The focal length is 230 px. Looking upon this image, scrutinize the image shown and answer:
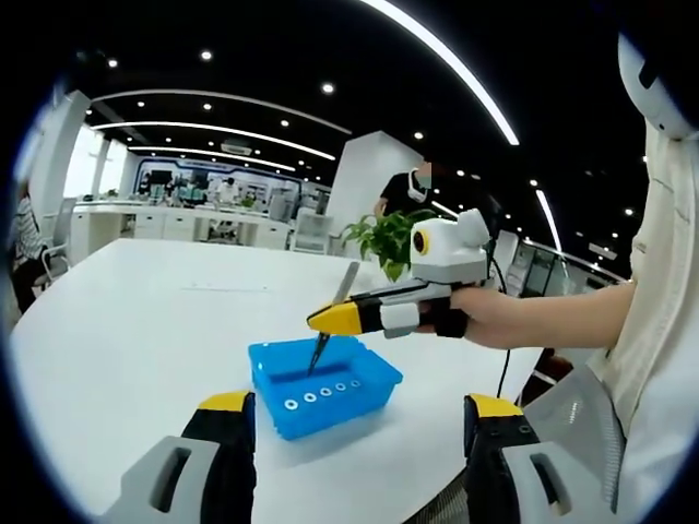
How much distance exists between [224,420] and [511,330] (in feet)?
0.778

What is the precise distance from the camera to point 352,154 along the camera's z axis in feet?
11.549

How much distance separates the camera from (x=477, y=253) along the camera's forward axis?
20.3cm

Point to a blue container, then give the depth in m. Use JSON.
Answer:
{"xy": [352, 411], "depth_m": 0.240}

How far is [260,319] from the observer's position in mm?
426

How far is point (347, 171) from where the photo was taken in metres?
3.543

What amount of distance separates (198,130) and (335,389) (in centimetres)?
576.1

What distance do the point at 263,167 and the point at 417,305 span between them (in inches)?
222.86

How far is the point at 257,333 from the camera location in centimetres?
37.6

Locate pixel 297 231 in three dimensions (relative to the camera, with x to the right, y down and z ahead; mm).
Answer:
(-837, -687, 2833)

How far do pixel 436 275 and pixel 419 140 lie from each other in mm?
3823

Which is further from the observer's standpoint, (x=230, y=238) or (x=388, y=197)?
(x=230, y=238)

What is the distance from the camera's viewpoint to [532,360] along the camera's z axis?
0.531 meters

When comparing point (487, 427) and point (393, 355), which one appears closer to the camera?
point (487, 427)

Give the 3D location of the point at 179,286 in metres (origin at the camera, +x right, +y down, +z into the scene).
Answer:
(-0.443, 0.003, 0.430)

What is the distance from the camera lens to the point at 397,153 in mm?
3201

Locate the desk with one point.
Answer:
(131,326)

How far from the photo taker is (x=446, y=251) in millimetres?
201

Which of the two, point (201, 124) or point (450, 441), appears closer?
point (450, 441)
